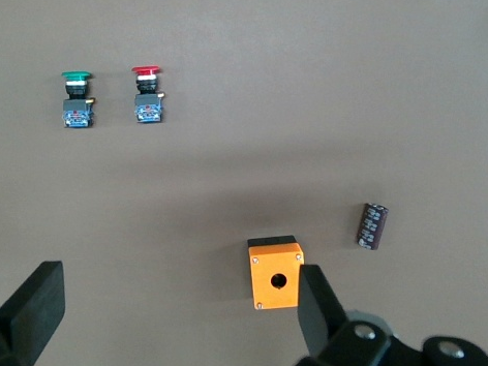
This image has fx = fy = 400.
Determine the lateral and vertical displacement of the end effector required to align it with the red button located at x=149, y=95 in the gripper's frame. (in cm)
left: 7, then up: 6
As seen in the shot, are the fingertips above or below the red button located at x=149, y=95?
below
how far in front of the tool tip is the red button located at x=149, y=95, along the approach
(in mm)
403
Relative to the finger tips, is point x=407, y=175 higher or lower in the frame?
higher
